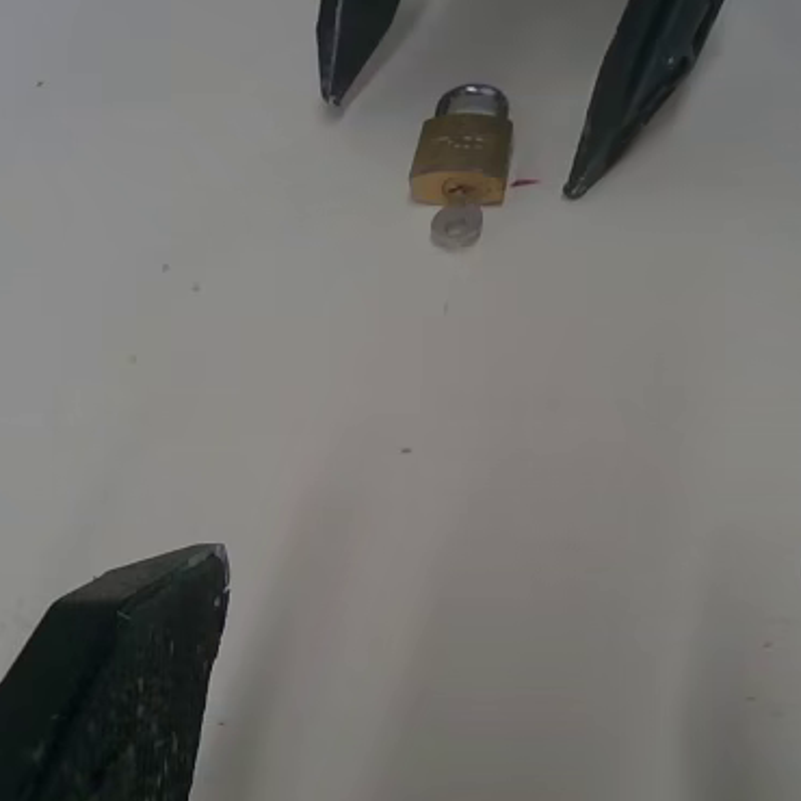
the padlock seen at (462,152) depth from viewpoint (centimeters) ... 20.3
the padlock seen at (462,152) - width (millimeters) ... 23
